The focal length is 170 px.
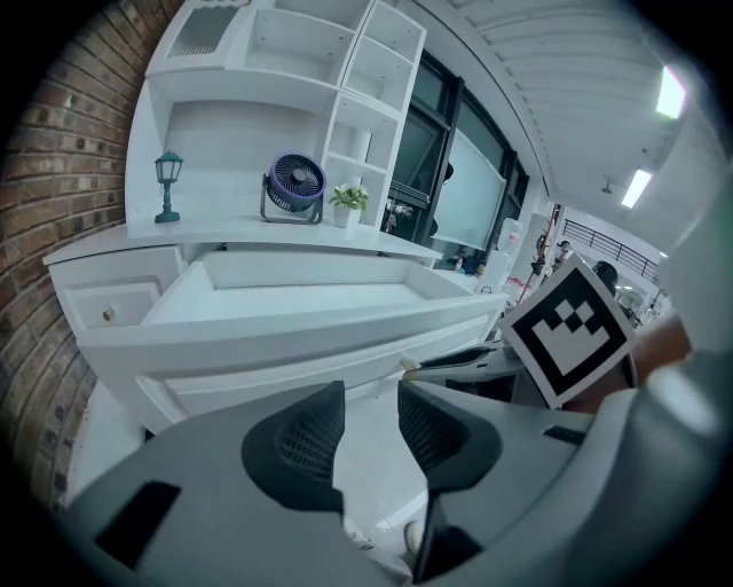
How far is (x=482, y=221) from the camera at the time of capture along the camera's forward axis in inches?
85.72

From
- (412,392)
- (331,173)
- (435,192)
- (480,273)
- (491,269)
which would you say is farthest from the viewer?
(480,273)

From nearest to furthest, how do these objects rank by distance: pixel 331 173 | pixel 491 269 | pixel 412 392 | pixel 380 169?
pixel 412 392, pixel 380 169, pixel 331 173, pixel 491 269

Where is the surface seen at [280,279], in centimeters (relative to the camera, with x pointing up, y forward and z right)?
(3.1, 31.5, -17.3)

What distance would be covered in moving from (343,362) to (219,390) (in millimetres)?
108

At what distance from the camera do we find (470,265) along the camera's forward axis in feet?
7.737

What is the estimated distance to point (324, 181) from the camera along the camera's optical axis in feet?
1.378

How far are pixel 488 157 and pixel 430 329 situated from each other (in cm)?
289.3

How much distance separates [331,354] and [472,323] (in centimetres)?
23.3

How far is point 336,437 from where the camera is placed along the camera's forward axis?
0.088m

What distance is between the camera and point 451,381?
126mm

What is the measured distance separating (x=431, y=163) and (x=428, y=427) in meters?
1.938

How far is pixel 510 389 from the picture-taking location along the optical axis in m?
0.093

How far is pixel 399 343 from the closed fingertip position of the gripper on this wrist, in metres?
0.076

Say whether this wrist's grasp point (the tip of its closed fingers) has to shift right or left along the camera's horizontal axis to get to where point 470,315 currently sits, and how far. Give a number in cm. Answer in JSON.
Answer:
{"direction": "right", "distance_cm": 14.6}

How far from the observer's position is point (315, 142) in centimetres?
66.9

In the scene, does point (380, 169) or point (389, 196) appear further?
point (389, 196)

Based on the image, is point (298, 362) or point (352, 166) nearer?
point (298, 362)

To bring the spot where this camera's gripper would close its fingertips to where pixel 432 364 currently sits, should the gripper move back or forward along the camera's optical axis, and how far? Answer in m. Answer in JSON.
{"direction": "forward", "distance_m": 0.078}

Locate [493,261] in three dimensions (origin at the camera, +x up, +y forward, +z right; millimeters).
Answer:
(440, 2007, 1648)

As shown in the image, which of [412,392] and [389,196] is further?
[389,196]

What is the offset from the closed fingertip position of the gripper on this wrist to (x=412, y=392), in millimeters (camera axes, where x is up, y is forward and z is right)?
(-2, -21, 17)

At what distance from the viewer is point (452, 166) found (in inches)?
58.67

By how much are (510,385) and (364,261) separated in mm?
359

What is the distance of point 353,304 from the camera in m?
0.356

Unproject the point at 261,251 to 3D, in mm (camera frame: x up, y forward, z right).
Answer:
(76, 271, -188)

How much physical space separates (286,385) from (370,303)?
10.59 inches
